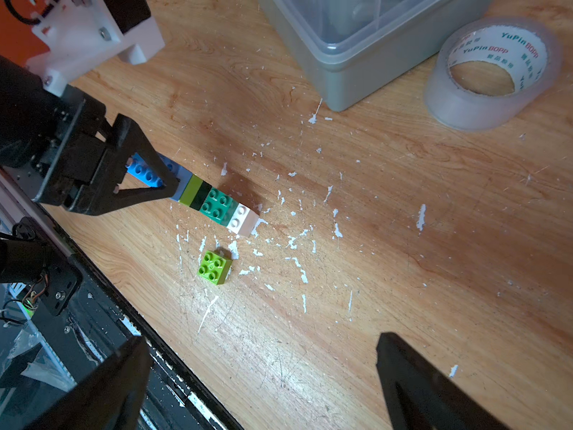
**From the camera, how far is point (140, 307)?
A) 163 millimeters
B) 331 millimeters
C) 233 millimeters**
B) 331 millimeters

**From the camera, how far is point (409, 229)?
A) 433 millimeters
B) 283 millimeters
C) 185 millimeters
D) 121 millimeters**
B) 283 millimeters

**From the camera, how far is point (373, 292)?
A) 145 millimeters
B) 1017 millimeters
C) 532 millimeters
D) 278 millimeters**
D) 278 millimeters

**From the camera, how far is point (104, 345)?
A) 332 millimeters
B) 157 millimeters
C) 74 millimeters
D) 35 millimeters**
A) 332 millimeters

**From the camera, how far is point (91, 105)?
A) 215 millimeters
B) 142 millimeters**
B) 142 millimeters

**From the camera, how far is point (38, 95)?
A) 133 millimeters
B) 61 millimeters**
A) 133 millimeters

